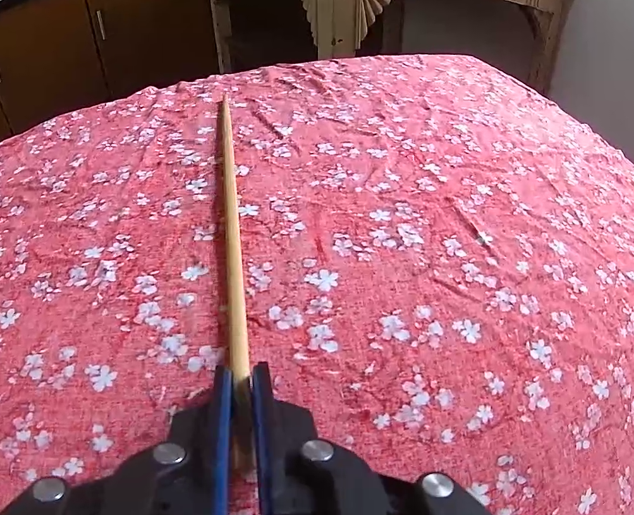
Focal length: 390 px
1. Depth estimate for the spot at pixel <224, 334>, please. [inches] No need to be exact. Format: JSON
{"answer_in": 5}
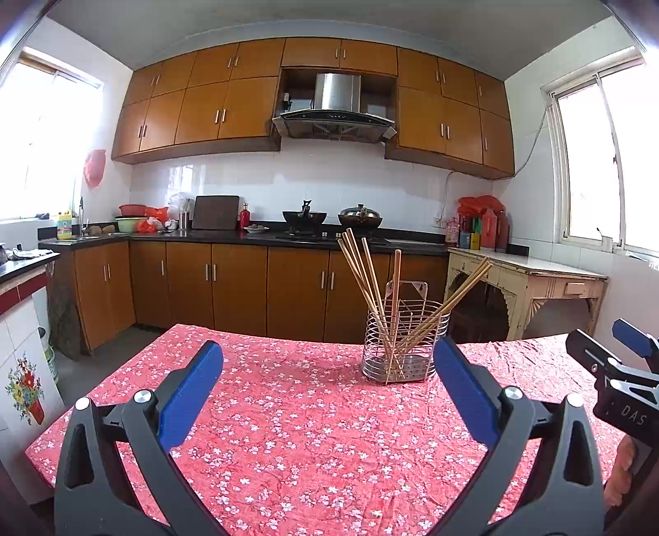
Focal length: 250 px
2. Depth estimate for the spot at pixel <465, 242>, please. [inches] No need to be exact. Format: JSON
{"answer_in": 73}
